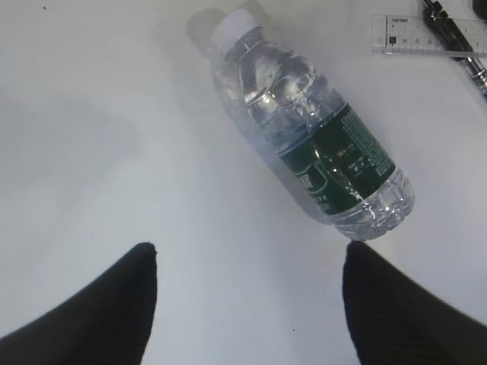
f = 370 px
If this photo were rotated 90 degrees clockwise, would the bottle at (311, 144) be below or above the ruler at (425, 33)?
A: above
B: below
A
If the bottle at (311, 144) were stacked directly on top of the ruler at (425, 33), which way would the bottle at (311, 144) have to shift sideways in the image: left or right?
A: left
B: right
B
